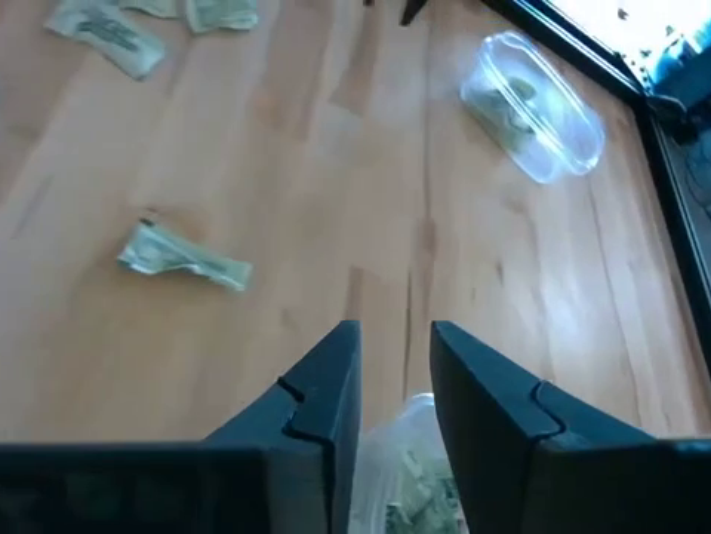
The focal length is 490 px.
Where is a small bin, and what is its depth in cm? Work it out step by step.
Position in the image: (529, 110)
Opposite edges: (478, 53), (585, 171)
Apparent span = sqrt((585 - 478)^2 + (171 - 53)^2) = 159 px
Real span ≈ 14.0 cm
Distance from the camera = focal length * real span / apparent span = 490 * 14.0 / 159 = 43.1 cm
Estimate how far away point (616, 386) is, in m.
0.39
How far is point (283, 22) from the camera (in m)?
0.36
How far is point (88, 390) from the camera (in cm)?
20.2
